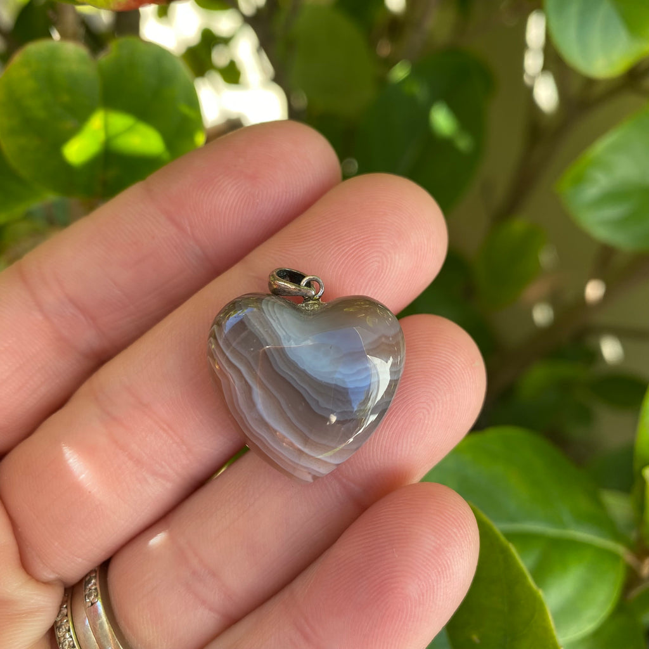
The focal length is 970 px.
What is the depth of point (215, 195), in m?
0.115
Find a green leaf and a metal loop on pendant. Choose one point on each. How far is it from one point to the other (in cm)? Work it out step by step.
Green leaf: pixel (544, 521), depth ~ 11.3 cm
Metal loop on pendant: pixel (295, 284), depth ~ 10.9 cm
Offset in the image plane ~ 4.0 cm
Depth offset = 11.3 - 10.9 = 0.4 cm
Straight-line distance = sqrt(offset in the image plane**2 + depth offset**2) = sqrt(4.0**2 + 0.4**2) = 4.0 cm
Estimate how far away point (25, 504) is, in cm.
11.3
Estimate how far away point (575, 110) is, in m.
0.149
